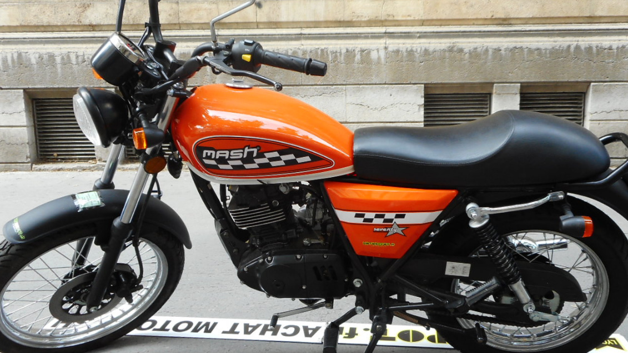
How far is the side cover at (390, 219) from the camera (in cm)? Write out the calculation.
Edge pixels: (323, 183), (457, 192)
Real span ≈ 34.3 cm
Span in pixels = √((457 - 323)² + (192 - 183)²) = 134 px
Focal length ≈ 580 px
Depth = focal length · real span / span in pixels = 580 · 34.3 / 134 = 148.5 cm
